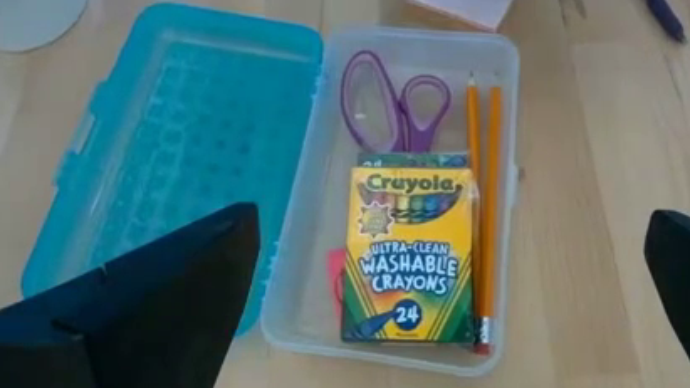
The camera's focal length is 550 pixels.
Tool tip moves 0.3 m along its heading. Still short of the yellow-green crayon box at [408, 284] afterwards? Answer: no
